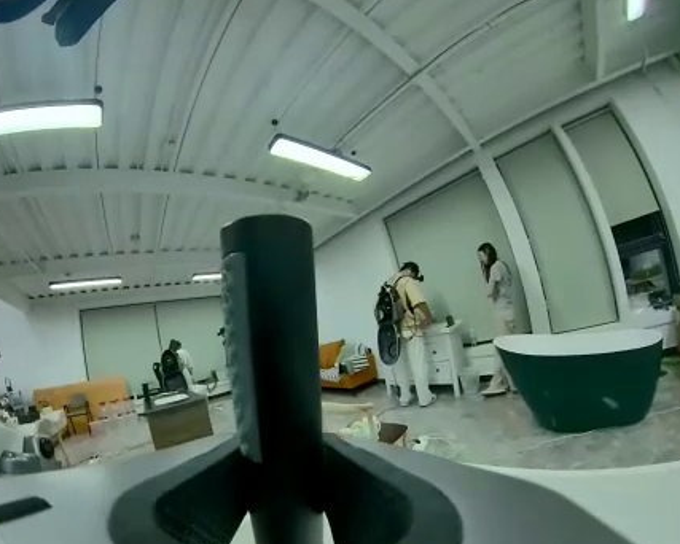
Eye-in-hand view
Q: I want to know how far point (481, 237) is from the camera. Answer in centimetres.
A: 298.2
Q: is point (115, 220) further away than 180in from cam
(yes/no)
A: No.
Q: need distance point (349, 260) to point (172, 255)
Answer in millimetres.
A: 3059
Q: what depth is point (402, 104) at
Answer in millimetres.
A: 2195
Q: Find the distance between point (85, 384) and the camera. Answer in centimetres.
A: 260.3
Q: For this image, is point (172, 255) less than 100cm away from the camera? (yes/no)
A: No.
